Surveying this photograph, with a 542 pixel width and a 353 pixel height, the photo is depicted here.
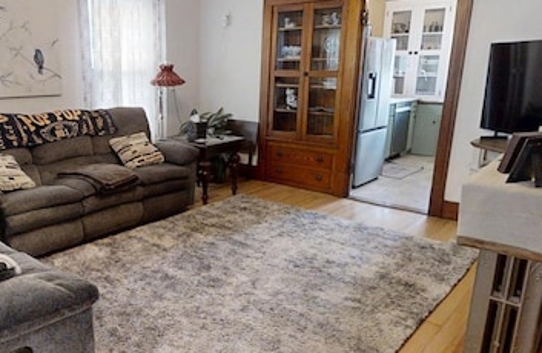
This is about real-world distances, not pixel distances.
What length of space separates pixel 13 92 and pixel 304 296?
3034 mm

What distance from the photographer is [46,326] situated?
1415mm

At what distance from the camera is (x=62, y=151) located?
379 cm

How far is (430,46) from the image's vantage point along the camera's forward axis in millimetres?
7277

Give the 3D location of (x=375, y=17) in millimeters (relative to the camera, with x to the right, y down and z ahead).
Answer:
(1439, -2268, 7406)

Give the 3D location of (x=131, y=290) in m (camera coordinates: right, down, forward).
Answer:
(-0.86, 0.70, 2.72)

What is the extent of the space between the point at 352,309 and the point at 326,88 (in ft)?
9.67

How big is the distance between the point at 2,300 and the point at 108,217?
2.27 meters

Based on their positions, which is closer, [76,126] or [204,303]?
[204,303]

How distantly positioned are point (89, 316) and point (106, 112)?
120 inches

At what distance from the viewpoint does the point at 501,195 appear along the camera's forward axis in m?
1.77

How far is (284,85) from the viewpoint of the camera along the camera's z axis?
538 cm

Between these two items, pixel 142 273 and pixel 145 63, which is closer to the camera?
pixel 142 273

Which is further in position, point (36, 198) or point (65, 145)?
point (65, 145)

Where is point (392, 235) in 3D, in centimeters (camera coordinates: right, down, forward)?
(95, 50, 397)

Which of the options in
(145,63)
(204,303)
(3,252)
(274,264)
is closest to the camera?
(3,252)

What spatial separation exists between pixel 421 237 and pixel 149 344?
256cm

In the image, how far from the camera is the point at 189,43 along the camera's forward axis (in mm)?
5652

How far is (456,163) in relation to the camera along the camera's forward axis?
14.6ft

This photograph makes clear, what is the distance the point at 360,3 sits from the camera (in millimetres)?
4751

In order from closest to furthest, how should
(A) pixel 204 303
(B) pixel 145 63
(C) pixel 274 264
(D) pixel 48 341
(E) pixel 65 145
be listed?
(D) pixel 48 341 < (A) pixel 204 303 < (C) pixel 274 264 < (E) pixel 65 145 < (B) pixel 145 63

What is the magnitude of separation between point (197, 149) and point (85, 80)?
4.30 ft

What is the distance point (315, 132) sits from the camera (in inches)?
207
